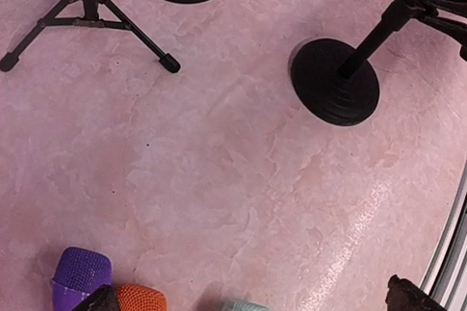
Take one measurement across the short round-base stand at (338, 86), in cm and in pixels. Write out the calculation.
Real size: about 11.1 cm
Edge pixels: (301, 49), (369, 117)
Size in the image = sqrt((369 - 301)^2 + (117 - 49)^2) = 96 px
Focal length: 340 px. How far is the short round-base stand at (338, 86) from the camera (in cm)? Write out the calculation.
Distance from the camera = focal length * real size / size in the image = 340 * 11.1 / 96 = 39.3 cm
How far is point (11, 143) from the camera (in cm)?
26.6
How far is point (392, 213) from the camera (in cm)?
34.7
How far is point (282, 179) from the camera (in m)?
0.328
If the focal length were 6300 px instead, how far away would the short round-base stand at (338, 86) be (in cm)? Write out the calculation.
Distance from the camera = focal length * real size / size in the image = 6300 * 11.1 / 96 = 728.4 cm
